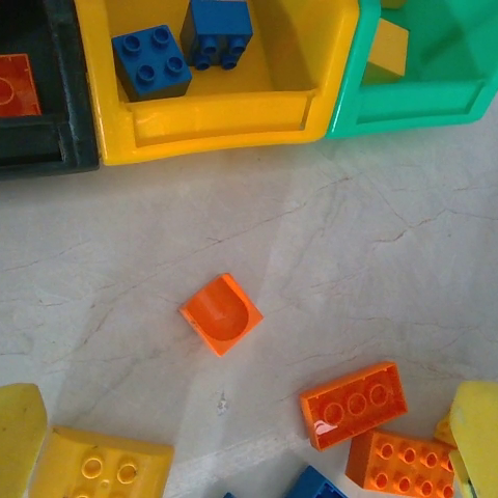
<question>Swinging the camera left or right would put the orange brick located at (355, 404) farther from the centre of view. Which is it?</question>
<answer>Left</answer>
<question>Tap the blue lego located at (216, 33) on its left side, camera view. Does the blue lego located at (216, 33) end up farther or closer, relative to the orange brick located at (355, 404)?</question>
<answer>Closer</answer>
